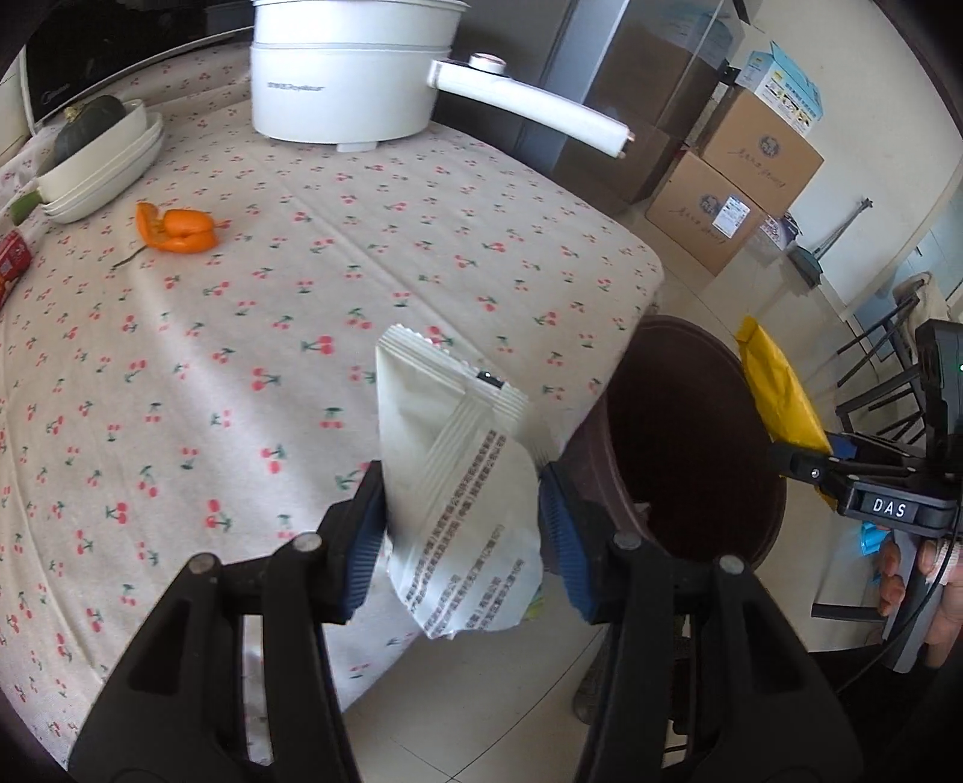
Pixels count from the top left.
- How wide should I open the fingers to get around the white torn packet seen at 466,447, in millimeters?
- 45 mm
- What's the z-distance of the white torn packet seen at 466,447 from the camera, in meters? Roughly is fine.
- 0.10 m
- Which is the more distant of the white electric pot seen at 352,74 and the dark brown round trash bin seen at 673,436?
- the dark brown round trash bin
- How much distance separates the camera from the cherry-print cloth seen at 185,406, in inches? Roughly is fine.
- 6 in
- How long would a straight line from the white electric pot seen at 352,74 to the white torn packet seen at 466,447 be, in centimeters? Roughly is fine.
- 34 cm
